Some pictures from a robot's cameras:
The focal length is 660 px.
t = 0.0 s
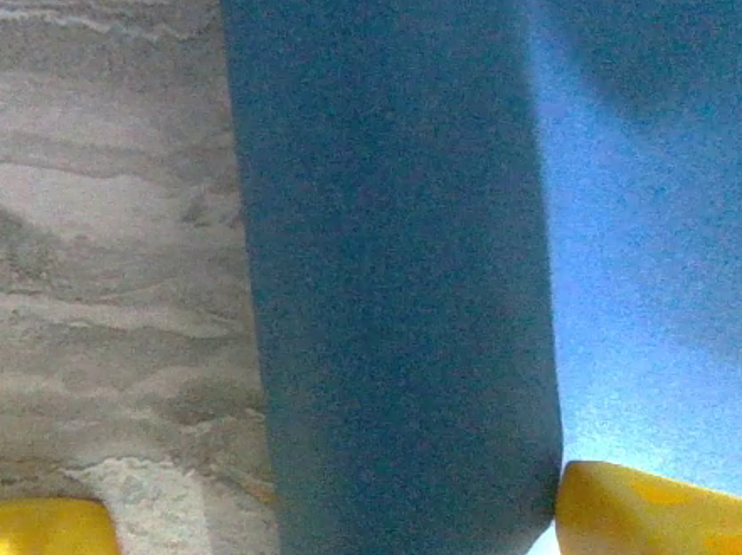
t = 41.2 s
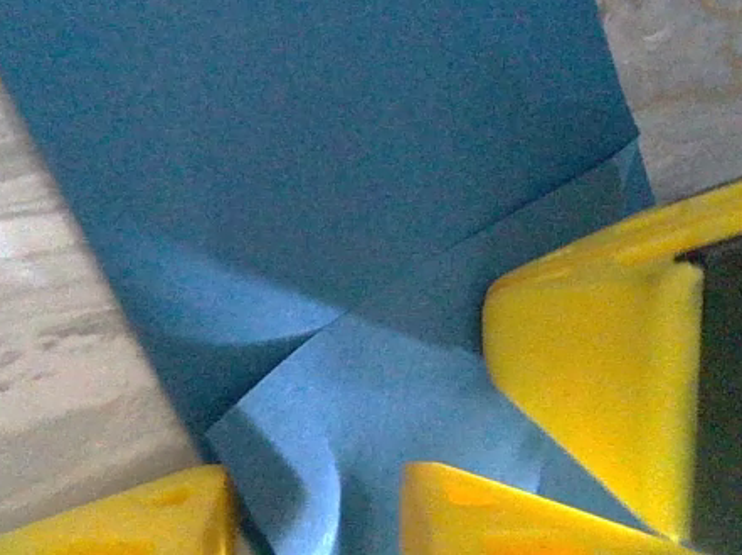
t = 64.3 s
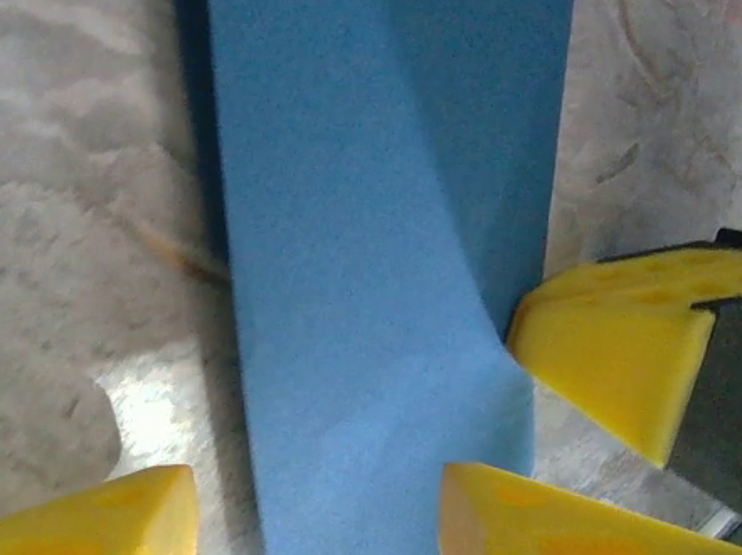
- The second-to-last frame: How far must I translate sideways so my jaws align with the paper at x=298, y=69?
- Left by 0.3 cm.
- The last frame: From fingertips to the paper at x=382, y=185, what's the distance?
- Approx. 5.4 cm.
